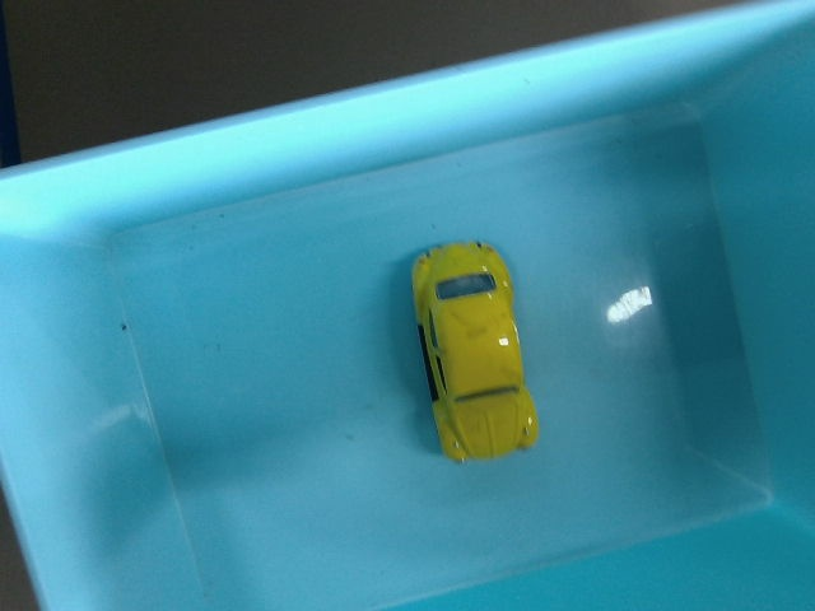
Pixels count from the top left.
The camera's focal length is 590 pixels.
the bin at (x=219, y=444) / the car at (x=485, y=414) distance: 132 millimetres
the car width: 47 millimetres
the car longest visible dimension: 101 millimetres
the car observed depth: 267 millimetres
